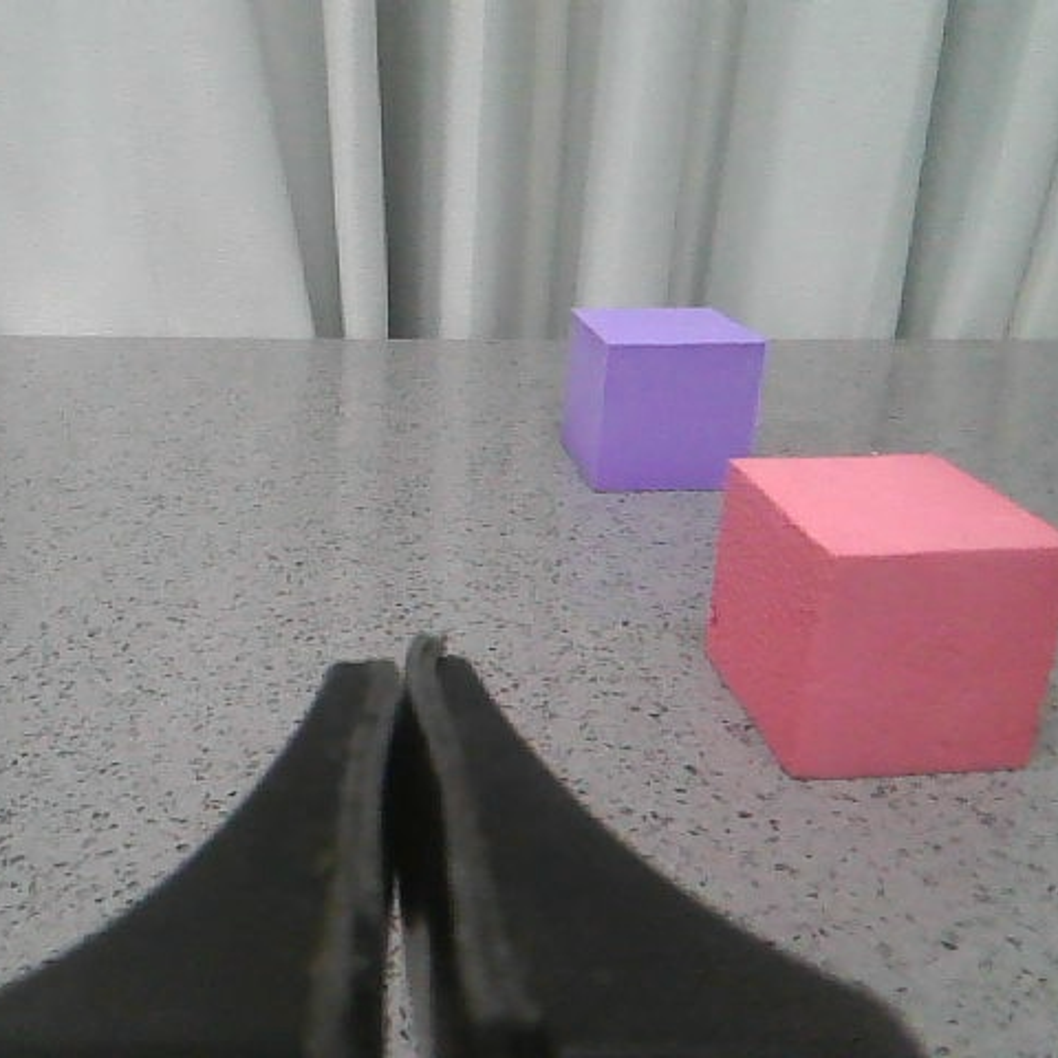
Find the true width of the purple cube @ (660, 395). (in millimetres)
79
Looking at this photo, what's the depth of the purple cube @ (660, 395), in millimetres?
409
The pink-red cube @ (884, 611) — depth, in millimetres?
240
